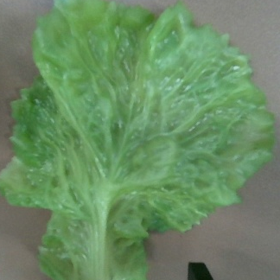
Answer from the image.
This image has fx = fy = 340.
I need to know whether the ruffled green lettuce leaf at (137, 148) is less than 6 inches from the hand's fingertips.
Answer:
yes
